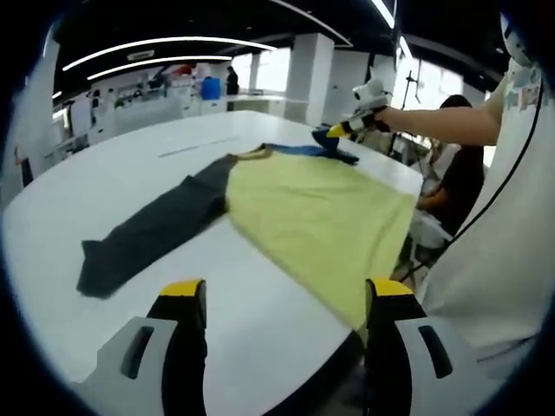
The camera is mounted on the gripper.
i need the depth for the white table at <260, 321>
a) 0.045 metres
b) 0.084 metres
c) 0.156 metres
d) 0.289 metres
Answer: c
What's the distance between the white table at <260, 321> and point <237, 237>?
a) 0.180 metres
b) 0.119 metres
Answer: b
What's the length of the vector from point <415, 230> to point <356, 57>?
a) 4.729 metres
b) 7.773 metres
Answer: a
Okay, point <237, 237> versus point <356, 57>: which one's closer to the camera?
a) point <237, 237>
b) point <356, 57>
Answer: a
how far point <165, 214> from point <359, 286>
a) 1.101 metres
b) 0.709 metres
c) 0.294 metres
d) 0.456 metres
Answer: c
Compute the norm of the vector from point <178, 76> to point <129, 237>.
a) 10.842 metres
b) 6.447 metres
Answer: b
